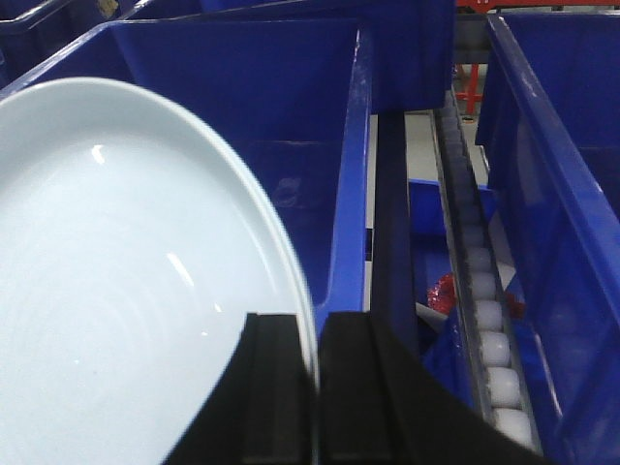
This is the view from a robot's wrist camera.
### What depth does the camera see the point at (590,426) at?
29.7 cm.

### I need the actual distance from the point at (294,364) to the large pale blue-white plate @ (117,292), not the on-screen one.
9.2 cm.

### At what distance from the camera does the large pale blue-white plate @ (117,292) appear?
16.3 cm.

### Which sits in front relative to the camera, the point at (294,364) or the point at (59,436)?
The point at (294,364).

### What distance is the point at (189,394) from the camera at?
14.7 cm.

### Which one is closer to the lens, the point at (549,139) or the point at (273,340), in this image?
The point at (273,340).

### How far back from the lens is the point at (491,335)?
41.6 cm.

